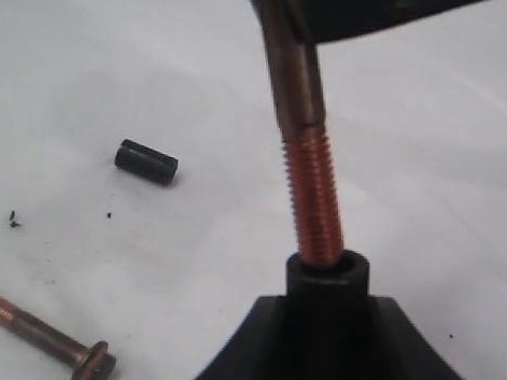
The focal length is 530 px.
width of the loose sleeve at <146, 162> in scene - 1.9 centimetres
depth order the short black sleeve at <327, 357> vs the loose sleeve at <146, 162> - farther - The loose sleeve
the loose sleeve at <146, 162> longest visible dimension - 3.6 centimetres
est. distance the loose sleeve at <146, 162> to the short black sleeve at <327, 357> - 25.2 centimetres
